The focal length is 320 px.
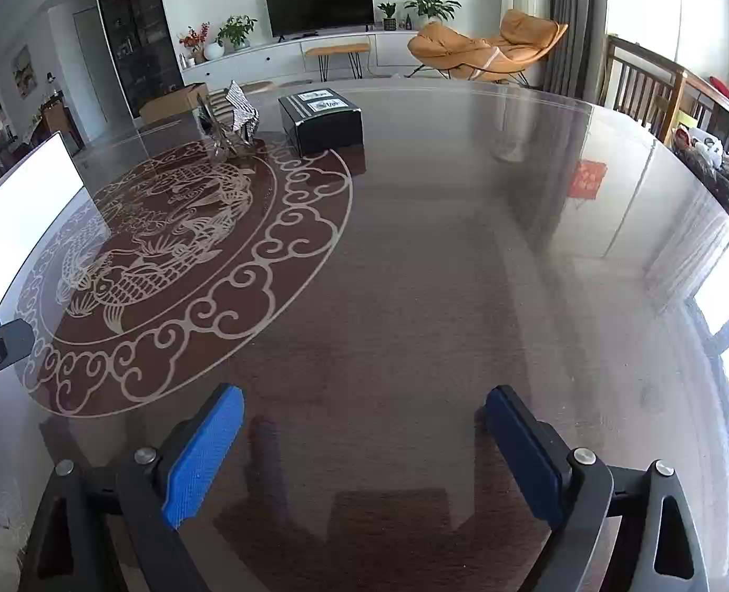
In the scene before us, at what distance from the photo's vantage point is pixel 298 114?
24.9 centimetres

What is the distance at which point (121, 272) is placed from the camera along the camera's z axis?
194 mm

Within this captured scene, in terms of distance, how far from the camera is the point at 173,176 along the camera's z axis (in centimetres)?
28.3

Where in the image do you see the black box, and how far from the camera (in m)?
[322,119], 0.244 m

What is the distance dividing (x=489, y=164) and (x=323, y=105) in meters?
0.156

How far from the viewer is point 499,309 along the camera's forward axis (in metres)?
0.151

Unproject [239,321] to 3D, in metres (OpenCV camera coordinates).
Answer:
(-0.064, 0.013, 0.158)

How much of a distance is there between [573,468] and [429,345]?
3.38 inches

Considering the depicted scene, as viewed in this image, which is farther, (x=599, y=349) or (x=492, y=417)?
(x=599, y=349)

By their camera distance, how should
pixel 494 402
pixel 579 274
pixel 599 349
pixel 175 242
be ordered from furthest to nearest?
pixel 175 242
pixel 579 274
pixel 599 349
pixel 494 402

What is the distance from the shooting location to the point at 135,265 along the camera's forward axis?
0.197 metres

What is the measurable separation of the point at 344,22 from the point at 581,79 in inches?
76.42

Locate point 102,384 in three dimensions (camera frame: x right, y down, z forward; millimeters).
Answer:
(-151, 51, 136)

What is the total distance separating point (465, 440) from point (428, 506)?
1.17 inches

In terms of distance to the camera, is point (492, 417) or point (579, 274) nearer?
point (492, 417)

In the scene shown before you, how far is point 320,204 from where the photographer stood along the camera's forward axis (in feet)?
0.708

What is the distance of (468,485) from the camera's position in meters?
0.102

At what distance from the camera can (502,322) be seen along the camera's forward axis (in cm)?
14.6
